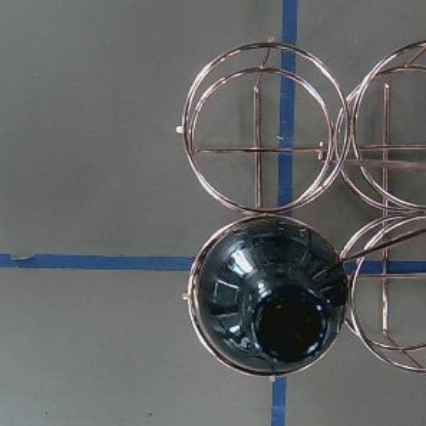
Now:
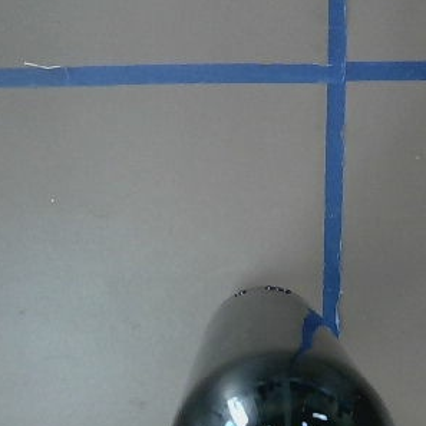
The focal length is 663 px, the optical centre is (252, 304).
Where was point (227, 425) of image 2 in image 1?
out of view
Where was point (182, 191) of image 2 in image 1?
out of view
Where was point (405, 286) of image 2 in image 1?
out of view
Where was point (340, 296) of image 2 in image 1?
out of view
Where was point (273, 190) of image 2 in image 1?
out of view
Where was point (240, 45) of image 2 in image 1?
out of view
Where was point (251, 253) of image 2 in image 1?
out of view
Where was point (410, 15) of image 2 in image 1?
out of view
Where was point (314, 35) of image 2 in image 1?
out of view
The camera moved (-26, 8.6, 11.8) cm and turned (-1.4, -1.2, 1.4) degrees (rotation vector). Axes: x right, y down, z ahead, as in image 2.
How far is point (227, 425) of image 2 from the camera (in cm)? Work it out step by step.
In image 1: out of view, so can't triangulate
Depth by eye ~ 19.0 cm
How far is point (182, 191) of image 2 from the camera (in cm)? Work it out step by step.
In image 1: out of view, so can't triangulate
Depth by eye ~ 36.2 cm
